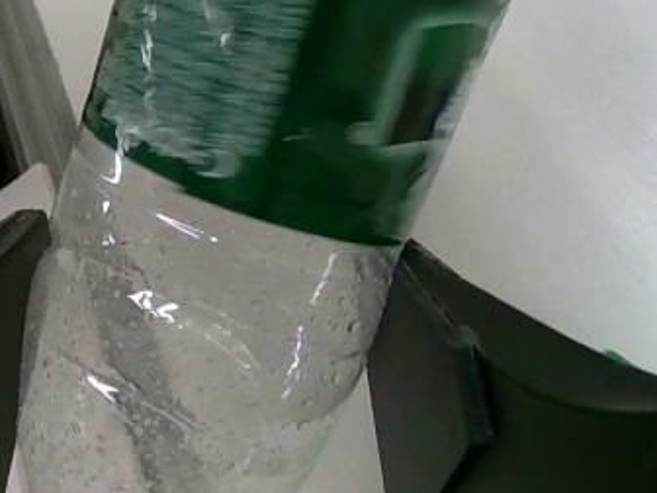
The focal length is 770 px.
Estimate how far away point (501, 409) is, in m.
0.07
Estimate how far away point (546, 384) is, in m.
0.07
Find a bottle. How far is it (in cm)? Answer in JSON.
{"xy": [288, 53], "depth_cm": 10.5}
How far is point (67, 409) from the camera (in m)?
0.12
